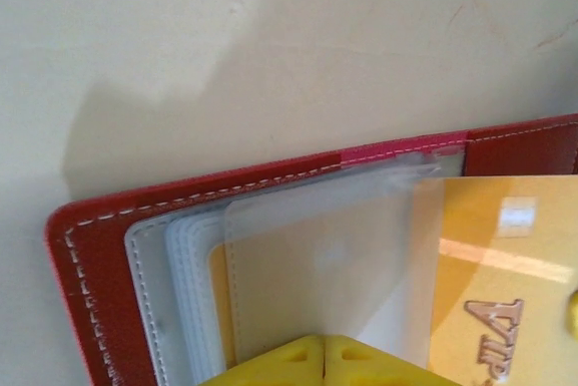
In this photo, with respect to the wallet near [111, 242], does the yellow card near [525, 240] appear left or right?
right
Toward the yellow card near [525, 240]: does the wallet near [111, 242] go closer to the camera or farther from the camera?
farther
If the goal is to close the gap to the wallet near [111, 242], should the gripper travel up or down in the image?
up
